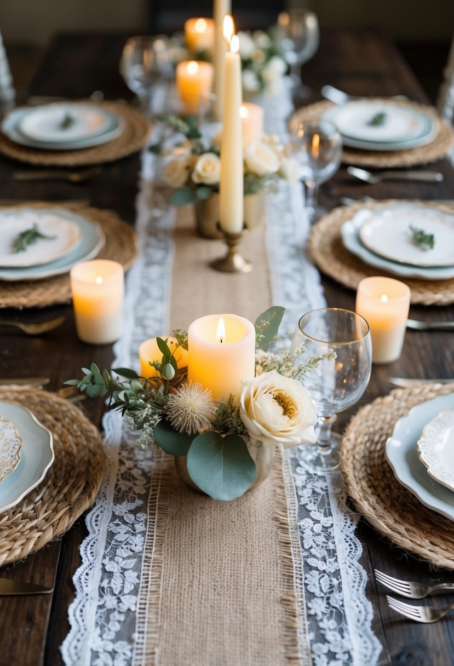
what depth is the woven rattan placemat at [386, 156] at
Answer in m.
2.30 m
